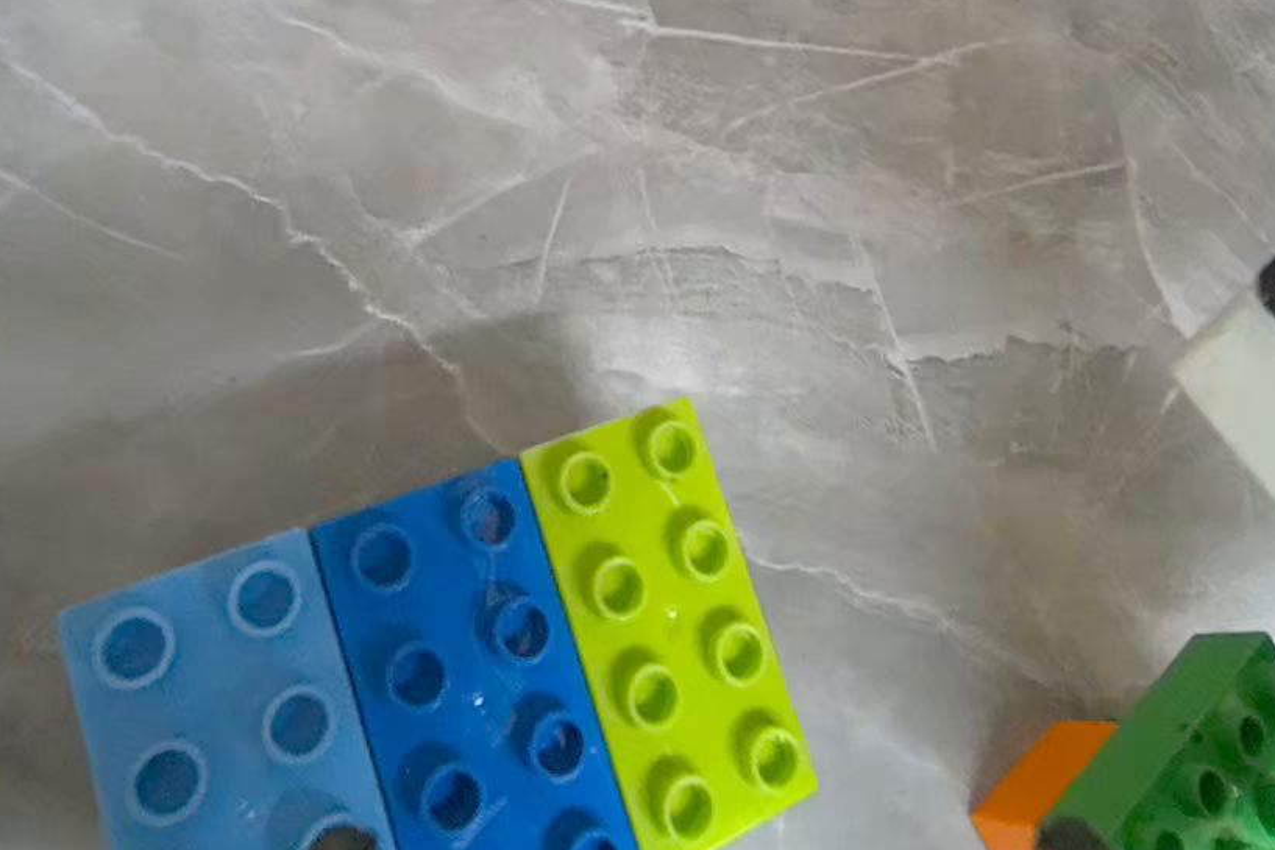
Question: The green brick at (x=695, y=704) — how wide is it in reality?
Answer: 3.0 cm

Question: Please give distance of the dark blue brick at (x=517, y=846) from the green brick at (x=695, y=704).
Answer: 3.3 cm

